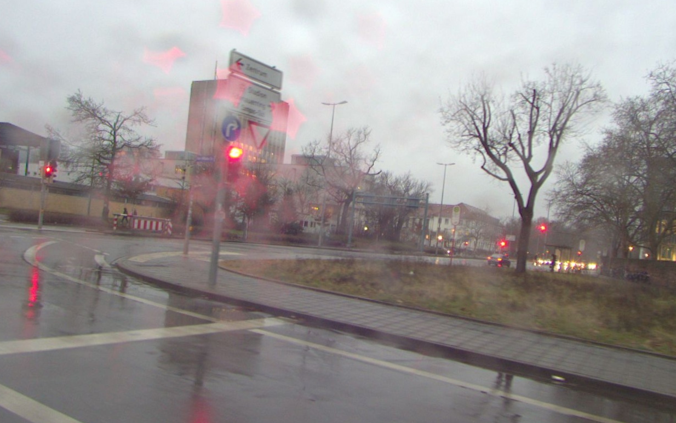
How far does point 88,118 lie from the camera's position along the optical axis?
5443cm

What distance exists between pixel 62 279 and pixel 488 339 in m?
8.70

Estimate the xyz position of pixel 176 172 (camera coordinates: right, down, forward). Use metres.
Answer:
(-3.75, -0.87, 12.55)

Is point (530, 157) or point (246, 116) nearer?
point (246, 116)

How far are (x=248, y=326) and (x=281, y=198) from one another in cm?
495

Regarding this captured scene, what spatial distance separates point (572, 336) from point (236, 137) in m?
8.36

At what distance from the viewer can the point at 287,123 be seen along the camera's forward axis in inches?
518

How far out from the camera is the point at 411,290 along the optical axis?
1400cm

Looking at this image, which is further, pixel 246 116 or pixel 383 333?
pixel 246 116

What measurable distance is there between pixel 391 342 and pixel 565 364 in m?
2.68

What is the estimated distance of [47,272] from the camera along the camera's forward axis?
12.3m

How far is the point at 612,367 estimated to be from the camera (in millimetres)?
8305

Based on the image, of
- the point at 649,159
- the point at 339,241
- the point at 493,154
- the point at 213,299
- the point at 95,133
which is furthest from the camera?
the point at 339,241

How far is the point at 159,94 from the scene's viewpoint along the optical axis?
12270 mm

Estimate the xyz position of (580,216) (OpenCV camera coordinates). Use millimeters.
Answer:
(25070, 569, 56058)

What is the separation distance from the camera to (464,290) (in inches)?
583

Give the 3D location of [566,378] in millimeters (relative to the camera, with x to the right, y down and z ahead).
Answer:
(3251, 2297, 7590)

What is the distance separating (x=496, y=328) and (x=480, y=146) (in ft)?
52.5

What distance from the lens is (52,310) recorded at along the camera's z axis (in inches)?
310

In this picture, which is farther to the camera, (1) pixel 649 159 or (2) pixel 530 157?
(1) pixel 649 159

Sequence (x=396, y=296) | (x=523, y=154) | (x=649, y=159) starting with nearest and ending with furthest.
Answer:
1. (x=396, y=296)
2. (x=523, y=154)
3. (x=649, y=159)

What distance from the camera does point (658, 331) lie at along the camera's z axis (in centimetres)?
1114

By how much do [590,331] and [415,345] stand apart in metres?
4.47
